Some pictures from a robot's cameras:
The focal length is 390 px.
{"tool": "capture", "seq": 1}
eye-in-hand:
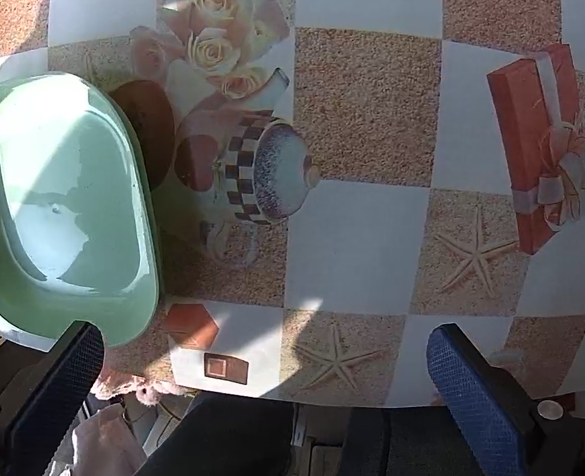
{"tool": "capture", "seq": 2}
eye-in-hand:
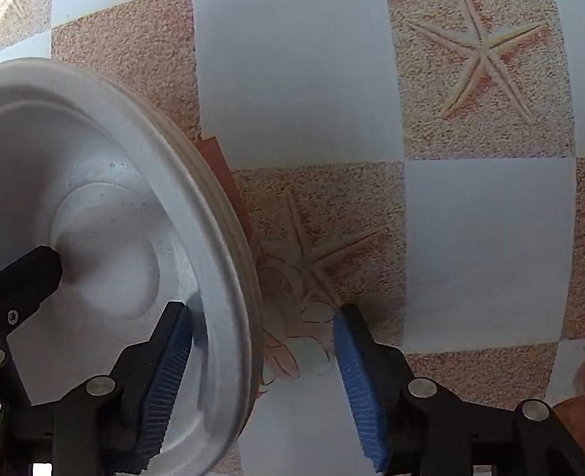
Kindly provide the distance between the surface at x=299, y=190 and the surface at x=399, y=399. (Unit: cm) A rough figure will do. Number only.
7

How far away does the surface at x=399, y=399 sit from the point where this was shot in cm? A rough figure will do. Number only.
8

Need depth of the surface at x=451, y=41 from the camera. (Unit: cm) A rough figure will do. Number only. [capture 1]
16

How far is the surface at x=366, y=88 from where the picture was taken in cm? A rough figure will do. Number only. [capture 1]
18

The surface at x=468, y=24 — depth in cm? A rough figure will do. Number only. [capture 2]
10

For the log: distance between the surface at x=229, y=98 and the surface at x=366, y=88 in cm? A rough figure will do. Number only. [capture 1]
7

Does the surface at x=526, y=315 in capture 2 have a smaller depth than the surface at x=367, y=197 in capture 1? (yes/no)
yes

